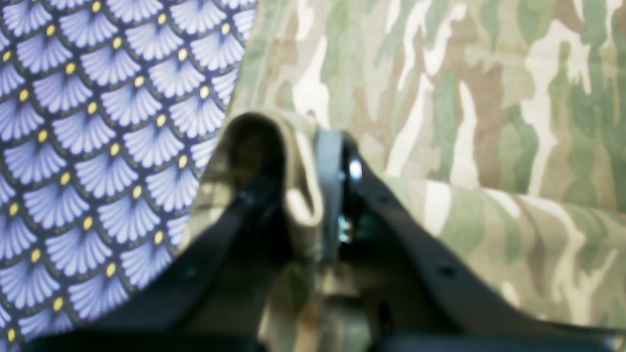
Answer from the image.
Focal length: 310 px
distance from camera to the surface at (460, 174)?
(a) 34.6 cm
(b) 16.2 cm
b
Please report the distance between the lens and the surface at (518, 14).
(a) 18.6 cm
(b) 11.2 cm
a
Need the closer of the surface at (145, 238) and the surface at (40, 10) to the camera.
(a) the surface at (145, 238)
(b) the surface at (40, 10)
a
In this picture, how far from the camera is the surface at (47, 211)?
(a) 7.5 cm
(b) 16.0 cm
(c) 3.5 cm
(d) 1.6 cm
b
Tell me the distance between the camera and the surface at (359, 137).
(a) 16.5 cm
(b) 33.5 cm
a
